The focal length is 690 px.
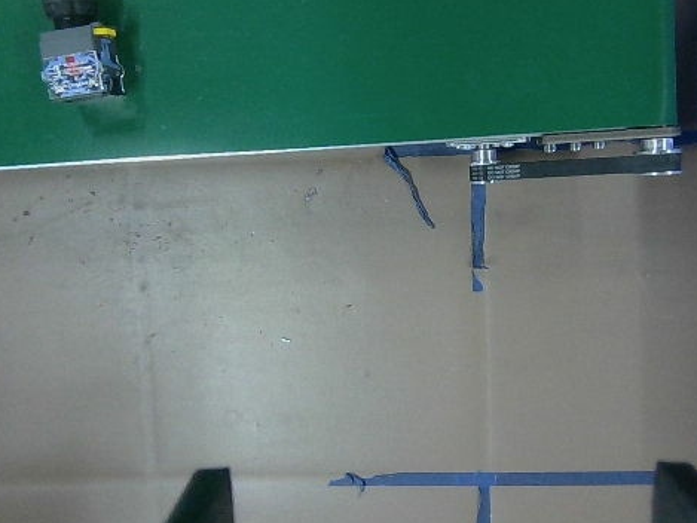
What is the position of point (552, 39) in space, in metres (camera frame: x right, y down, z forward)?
(0.117, -0.128, 0.386)

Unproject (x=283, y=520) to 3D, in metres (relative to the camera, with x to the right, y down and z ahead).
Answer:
(-0.048, 0.194, 0.530)

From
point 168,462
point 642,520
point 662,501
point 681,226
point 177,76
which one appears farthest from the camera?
point 168,462

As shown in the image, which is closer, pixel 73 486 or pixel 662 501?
pixel 662 501

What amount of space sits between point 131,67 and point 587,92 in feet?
0.894

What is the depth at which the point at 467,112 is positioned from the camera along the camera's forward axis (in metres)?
0.397

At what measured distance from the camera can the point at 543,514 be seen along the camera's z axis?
503 millimetres

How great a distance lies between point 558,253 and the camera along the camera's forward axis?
475 millimetres

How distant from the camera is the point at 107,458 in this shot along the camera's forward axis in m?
0.541

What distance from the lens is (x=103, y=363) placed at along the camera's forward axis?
0.531 meters

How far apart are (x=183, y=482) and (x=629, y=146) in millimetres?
397

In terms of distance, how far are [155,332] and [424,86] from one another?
271mm

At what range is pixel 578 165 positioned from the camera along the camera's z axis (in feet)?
1.327

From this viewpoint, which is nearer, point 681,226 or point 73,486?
point 681,226

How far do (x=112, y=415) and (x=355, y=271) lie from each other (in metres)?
0.216

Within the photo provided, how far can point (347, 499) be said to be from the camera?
521 millimetres

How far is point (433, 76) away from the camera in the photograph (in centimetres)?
39.8

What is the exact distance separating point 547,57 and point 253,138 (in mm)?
180

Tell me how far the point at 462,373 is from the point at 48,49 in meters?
0.339

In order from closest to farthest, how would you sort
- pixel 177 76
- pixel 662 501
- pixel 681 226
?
pixel 662 501, pixel 177 76, pixel 681 226

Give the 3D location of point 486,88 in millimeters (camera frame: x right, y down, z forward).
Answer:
(80, -101, 394)

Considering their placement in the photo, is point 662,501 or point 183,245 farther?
point 183,245

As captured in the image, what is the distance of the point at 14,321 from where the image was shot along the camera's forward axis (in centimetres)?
53.5
